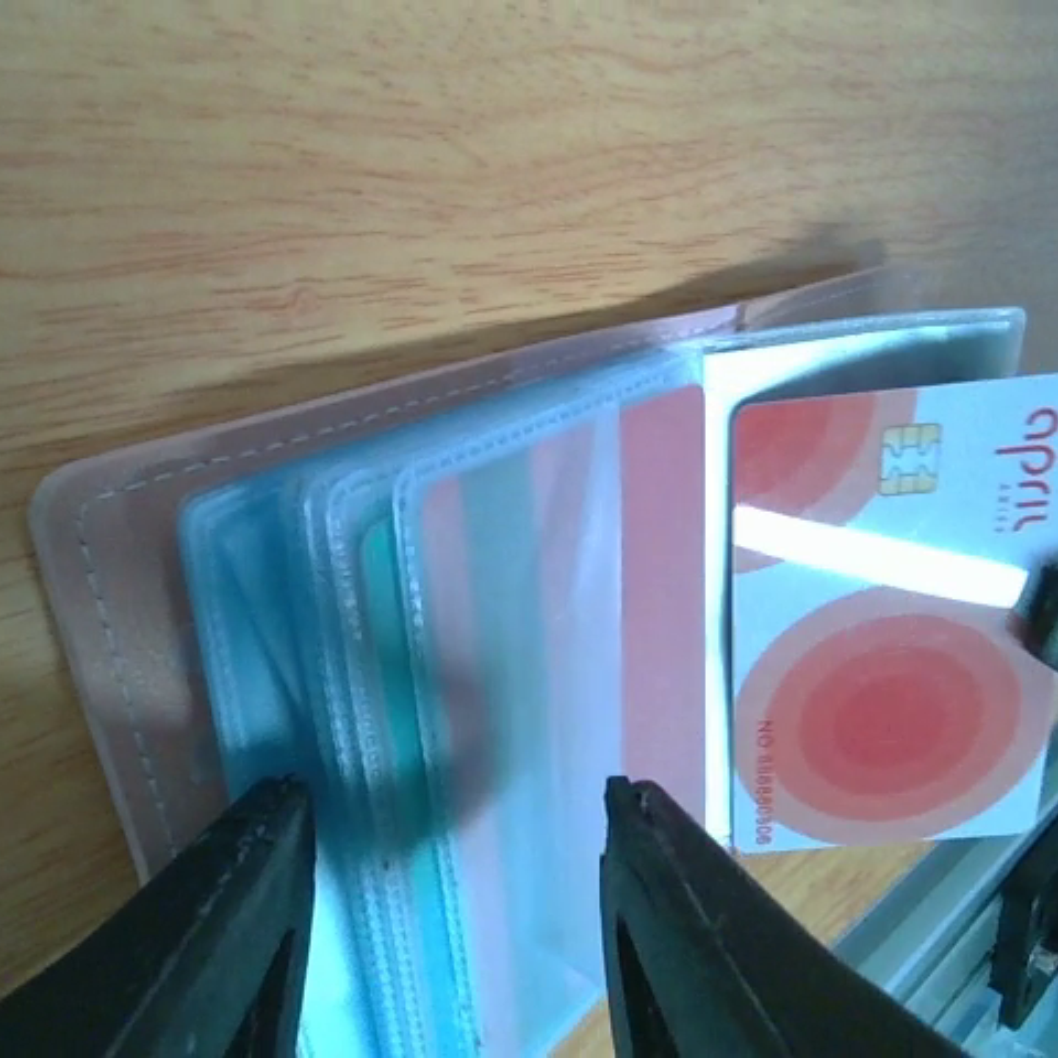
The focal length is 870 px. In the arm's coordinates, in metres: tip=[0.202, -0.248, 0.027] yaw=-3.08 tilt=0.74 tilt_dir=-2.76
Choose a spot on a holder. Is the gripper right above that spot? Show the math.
Holder: at (106, 638)
Spot straight below the gripper: (443, 818)
Offset right in the image ≈ -0.029 m
Offset up in the image ≈ 0.024 m
Image right, in the arm's axes = (cos(yaw), sin(yaw)) = (cos(-3.08), sin(-3.08)) = (-0.998, -0.062)
Image up, in the arm's axes = (-sin(yaw), cos(yaw)) = (0.062, -0.998)
Move = offset right × image right + offset up × image up = -0.029 × (-0.998, -0.062) + 0.024 × (0.062, -0.998) = (0.030, -0.022) m
Target = tip + move = (0.202, -0.248) + (0.030, -0.022) = (0.232, -0.270) m
Length of the move = √(0.030² + (-0.022)²) = 0.037 m
Lined up (within 0.02 m)? 0.037 ≥ 0.02, so no
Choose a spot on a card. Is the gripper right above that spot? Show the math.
Card: at (891, 660)
Spot straight below the gripper: (443, 818)
Offset right in the image ≈ 0.084 m
Offset up in the image ≈ 0.001 m
Image right, in the arm's axes = (cos(yaw), sin(yaw)) = (cos(-3.08), sin(-3.08)) = (-0.998, -0.062)
Image up, in the arm's axes = (-sin(yaw), cos(yaw)) = (0.062, -0.998)
Move = offset right × image right + offset up × image up = 0.084 × (-0.998, -0.062) + 0.001 × (0.062, -0.998) = (-0.084, -0.006) m
Target = tip + move = (0.202, -0.248) + (-0.084, -0.006) = (0.118, -0.254) m
Length of the move = √((-0.084)² + (-0.006)²) = 0.084 m
Lined up (within 0.02 m)? 0.084 ≥ 0.02, so no
